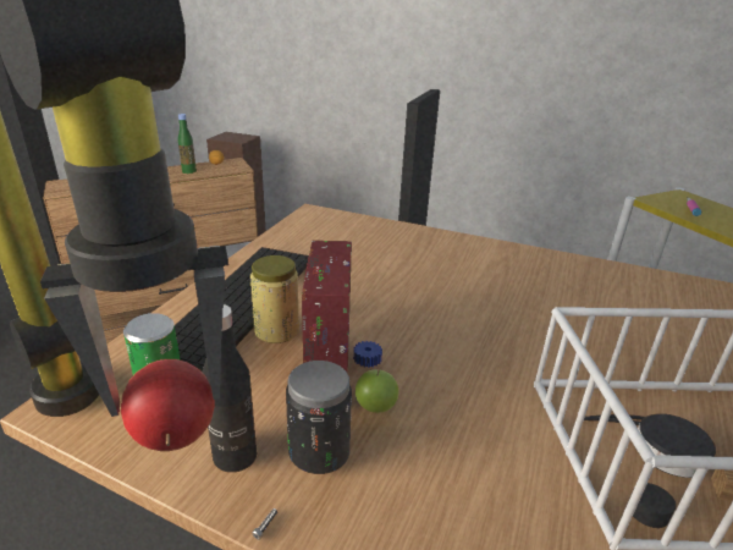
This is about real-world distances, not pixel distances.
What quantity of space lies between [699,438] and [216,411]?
0.617 metres

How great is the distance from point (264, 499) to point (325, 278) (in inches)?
11.59

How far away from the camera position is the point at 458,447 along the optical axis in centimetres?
74.7

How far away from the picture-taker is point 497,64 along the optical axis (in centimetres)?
264.6

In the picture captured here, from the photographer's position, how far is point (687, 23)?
93.19 inches

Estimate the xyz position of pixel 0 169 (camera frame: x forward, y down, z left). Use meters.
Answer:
(0.612, -0.129, 0.448)

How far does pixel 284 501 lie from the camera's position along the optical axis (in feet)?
2.132

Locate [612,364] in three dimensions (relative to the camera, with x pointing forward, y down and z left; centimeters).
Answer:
(84.9, 13.5, -36.0)

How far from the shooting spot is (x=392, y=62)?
2792mm

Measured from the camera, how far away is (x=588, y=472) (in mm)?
698

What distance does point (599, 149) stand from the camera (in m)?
2.679

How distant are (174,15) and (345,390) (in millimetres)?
463

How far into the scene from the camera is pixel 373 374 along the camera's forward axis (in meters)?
0.782

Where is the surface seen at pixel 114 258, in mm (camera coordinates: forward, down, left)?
(312, -10, 154)

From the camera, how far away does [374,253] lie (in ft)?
4.092
